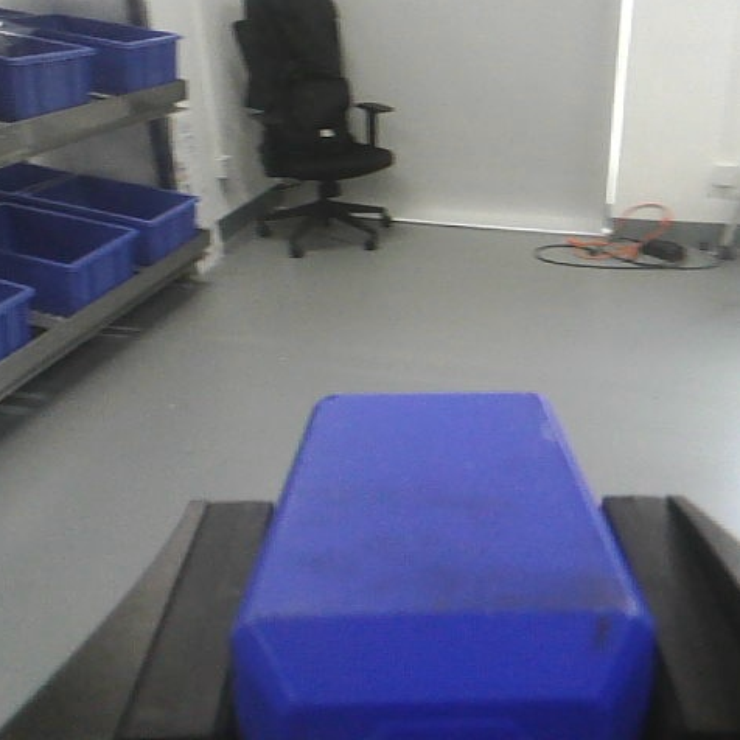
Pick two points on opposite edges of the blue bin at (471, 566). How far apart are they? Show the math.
Real size ≈ 4.1 cm
Endpoints: (255, 566), (625, 566)
Apparent size = 625 − 255 = 370 px
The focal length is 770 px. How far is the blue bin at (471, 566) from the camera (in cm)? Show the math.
Depth = focal length × real size ÷ apparent size = 770 × 4.1 ÷ 370 = 8.5 cm
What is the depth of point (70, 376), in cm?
231.1
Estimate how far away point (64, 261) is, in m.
2.427
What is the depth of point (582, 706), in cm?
7.0
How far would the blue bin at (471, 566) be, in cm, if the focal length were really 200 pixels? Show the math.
Depth = focal length × real size ÷ apparent size = 200 × 4.1 ÷ 370 = 2.2 cm
